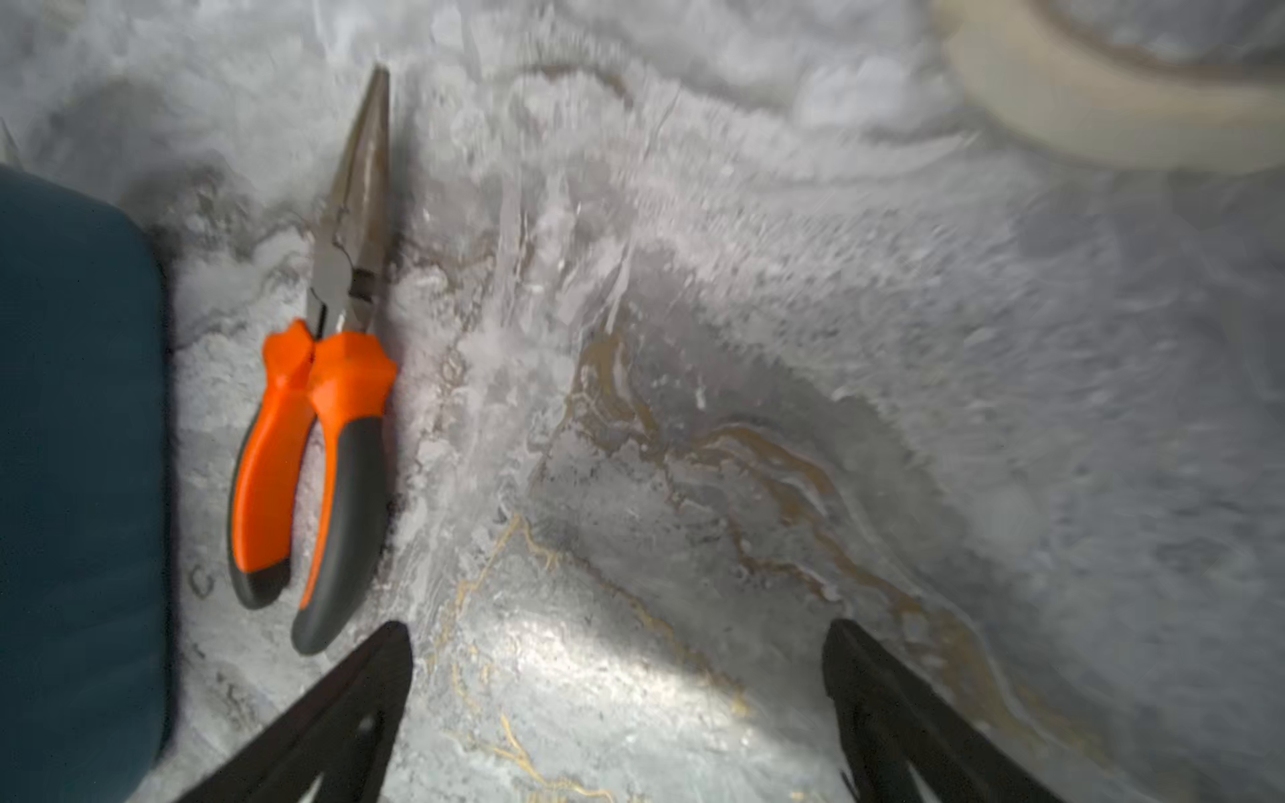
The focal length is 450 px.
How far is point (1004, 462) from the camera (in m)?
0.09
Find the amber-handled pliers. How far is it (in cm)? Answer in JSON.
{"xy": [332, 372], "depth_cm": 12.8}
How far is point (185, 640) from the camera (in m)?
0.17
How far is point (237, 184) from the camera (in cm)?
17.4
